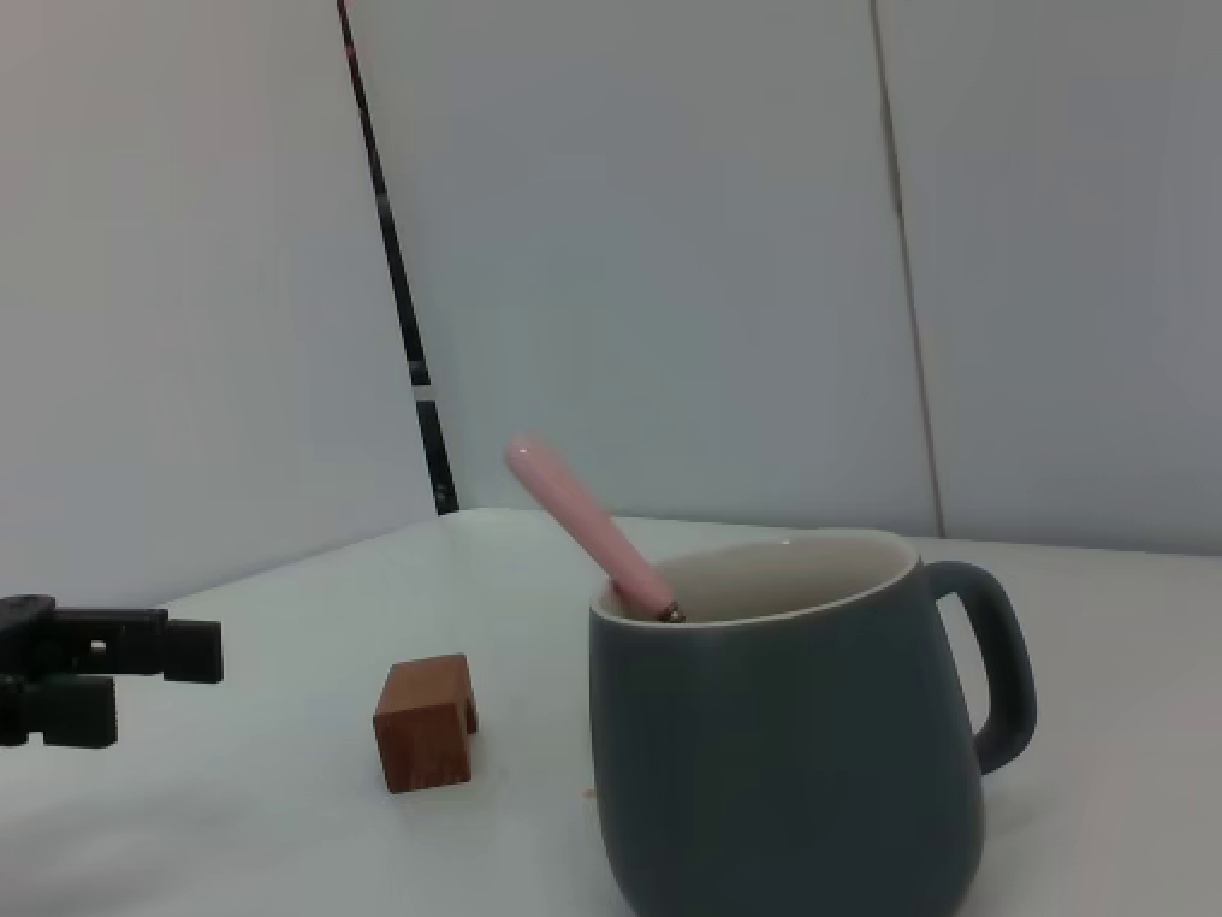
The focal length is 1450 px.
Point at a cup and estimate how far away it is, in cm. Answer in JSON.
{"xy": [795, 749], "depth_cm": 32.2}
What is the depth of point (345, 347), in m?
0.972
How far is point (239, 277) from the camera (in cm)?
92.6
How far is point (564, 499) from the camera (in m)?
0.367
